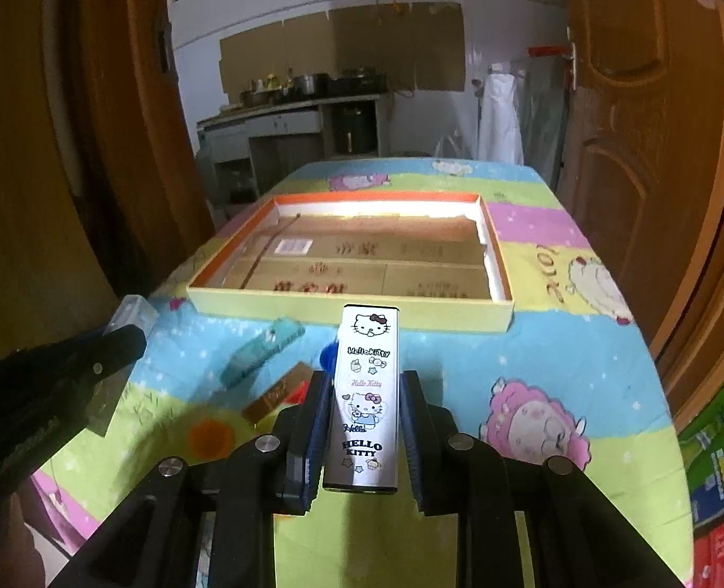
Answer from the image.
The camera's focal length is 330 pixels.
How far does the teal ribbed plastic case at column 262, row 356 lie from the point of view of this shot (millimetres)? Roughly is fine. ~249 mm.
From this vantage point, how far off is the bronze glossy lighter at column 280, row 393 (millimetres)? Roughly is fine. ~207 mm.
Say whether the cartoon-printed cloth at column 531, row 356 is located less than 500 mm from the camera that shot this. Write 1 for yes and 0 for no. 1
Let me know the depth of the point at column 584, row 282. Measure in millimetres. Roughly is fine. ~289 mm.
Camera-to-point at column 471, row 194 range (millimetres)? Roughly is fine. ~402 mm.
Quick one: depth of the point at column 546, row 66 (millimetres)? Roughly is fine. ~1190 mm.
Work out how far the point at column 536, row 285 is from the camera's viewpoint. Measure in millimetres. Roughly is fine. ~293 mm.
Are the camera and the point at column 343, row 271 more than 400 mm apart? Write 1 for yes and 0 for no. 0
